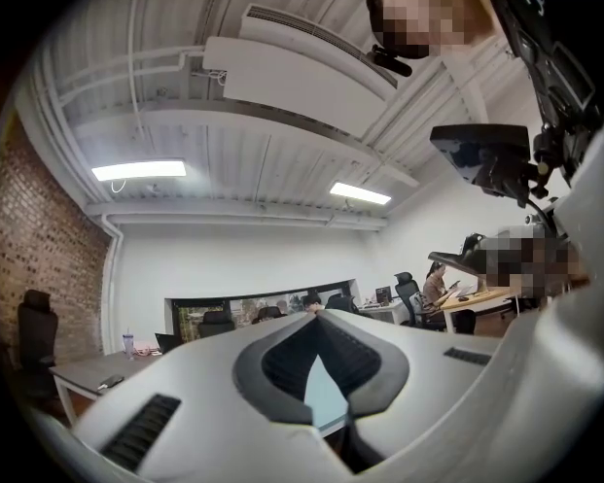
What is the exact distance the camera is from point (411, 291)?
1646mm

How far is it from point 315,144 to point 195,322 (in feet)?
9.656

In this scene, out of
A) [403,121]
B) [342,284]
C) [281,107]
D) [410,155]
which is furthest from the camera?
[342,284]

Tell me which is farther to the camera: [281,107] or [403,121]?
[403,121]

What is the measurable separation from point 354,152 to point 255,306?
2.660m

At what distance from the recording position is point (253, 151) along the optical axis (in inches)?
62.72

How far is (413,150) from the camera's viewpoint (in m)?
1.760

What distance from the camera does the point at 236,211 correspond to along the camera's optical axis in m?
1.876

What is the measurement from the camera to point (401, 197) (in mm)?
2601

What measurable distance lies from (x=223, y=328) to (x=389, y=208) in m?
3.697

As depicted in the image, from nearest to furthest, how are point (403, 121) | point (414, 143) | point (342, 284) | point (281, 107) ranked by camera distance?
point (281, 107) → point (403, 121) → point (414, 143) → point (342, 284)

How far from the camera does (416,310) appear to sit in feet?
4.526

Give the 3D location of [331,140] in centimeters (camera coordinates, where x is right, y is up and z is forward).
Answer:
(30.0, 106.3, 134.2)

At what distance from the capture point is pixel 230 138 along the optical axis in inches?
53.85

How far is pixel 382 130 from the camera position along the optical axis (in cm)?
147.6

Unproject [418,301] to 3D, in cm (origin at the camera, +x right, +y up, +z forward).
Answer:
(140.6, -73.7, 141.6)

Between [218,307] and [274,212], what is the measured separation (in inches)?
68.73

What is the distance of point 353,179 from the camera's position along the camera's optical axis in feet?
7.659

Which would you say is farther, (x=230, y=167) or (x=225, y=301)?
(x=225, y=301)

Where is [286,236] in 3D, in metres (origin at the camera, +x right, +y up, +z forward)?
(-0.296, 0.093, 2.780)

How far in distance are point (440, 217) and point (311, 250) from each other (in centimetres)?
253.6

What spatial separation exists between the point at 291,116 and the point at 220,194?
160.3 cm

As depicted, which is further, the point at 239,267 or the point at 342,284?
the point at 342,284
